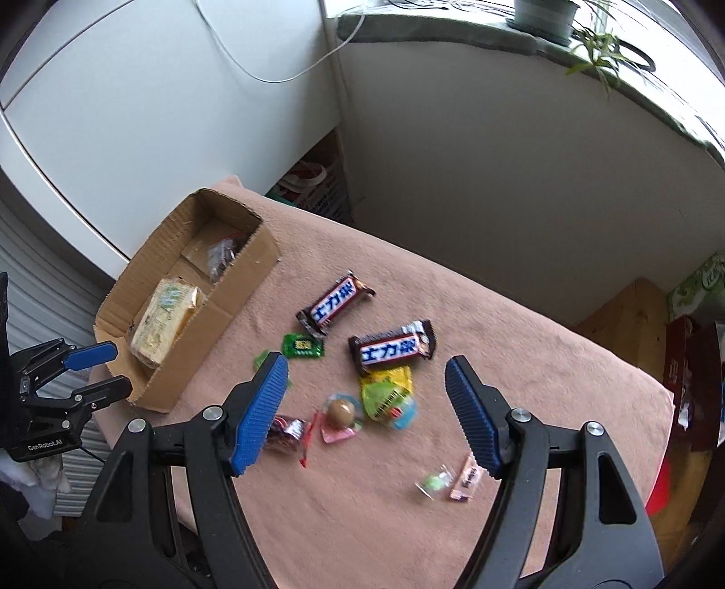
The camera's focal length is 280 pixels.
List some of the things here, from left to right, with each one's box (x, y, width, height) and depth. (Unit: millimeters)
1. cardboard box: [94, 189, 186, 223], 344 mm
2. packaged bread: [129, 278, 74, 92], 275 mm
3. green wrapped candy: [281, 333, 43, 26], 272 mm
4. chocolate bar: [296, 270, 79, 69], 270 mm
5. round brown candy: [326, 399, 29, 30], 229 mm
6. chocolate bar: [348, 320, 88, 56], 247 mm
7. green wrapped candy: [416, 465, 38, 34], 191 mm

